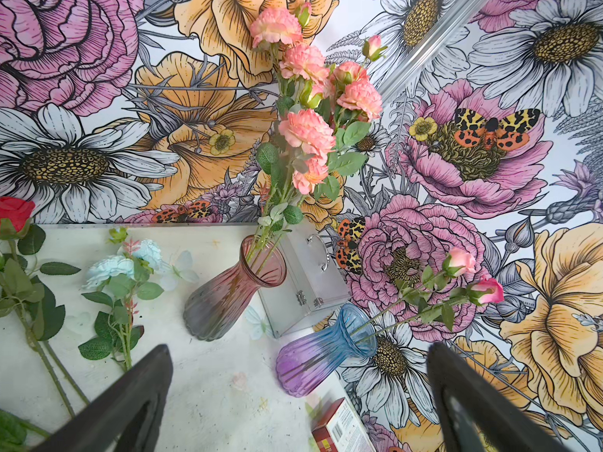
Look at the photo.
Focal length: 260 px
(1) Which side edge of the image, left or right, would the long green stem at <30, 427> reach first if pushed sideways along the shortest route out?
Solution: Left.
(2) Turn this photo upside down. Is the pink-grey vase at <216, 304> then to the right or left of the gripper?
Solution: Right.
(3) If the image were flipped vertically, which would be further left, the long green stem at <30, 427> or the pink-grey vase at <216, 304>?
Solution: The long green stem.
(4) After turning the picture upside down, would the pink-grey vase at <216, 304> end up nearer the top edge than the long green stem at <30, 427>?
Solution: No.
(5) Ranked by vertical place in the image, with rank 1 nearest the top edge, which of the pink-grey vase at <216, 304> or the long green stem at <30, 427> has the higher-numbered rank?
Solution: The long green stem.
